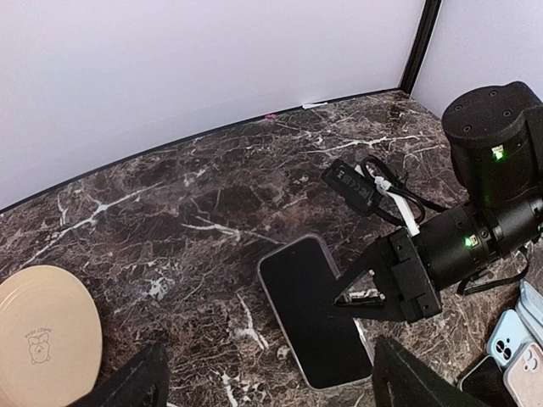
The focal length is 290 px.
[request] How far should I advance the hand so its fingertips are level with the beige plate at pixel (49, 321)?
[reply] roughly 12.0 centimeters
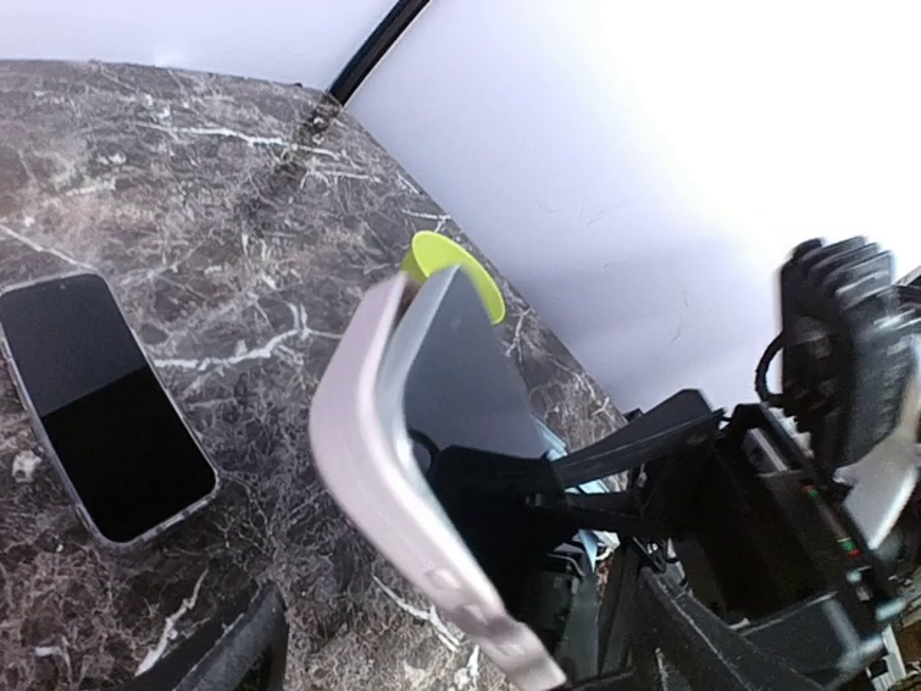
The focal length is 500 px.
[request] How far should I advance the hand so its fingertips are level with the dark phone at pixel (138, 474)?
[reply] roughly 8.9 centimeters
